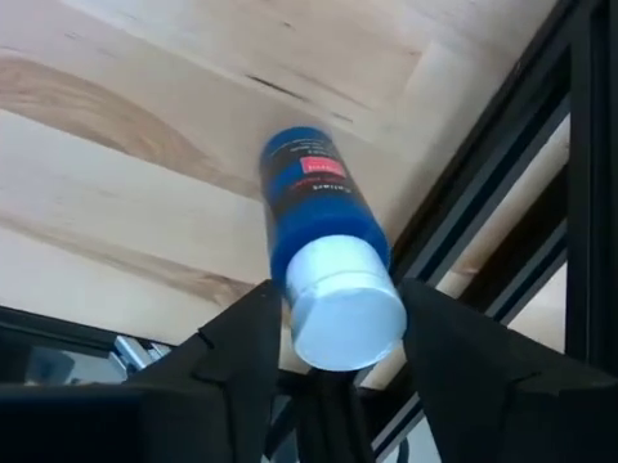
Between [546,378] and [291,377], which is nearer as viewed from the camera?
[546,378]

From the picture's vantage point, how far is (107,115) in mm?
159

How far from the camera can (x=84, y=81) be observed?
152 millimetres

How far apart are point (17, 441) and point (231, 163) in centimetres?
14.9

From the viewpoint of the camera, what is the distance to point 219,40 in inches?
5.93

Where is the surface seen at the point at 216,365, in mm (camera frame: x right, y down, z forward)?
(-14, 20, 63)

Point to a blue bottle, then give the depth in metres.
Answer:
(318, 193), 0.122 metres

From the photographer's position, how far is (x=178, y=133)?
0.17 metres

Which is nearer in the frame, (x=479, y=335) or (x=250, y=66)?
(x=479, y=335)

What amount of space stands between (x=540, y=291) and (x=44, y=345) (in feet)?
0.88

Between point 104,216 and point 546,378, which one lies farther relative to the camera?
point 104,216

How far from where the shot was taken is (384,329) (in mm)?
100

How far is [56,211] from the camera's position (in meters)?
0.18

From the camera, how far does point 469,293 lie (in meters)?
0.23

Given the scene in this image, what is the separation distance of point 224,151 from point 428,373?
0.12m

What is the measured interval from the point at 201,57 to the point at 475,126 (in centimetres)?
11.7

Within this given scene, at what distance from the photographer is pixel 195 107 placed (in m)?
0.16

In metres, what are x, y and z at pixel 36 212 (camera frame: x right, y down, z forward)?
(-0.116, -0.008, 0.177)
